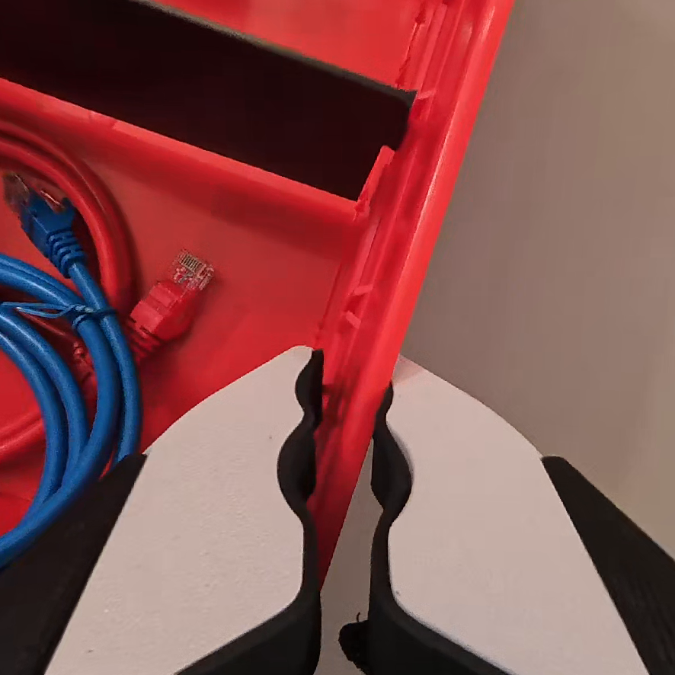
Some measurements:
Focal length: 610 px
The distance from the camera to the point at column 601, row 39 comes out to 23.4 cm.
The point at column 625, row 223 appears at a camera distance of 22.8 cm.
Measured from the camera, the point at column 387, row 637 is 7.0 cm away.
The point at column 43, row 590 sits 7.2 cm from the camera.
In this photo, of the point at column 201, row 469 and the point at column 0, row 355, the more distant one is the point at column 0, row 355.
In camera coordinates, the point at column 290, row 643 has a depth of 6.7 cm.
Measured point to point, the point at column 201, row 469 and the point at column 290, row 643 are 3.2 cm apart.
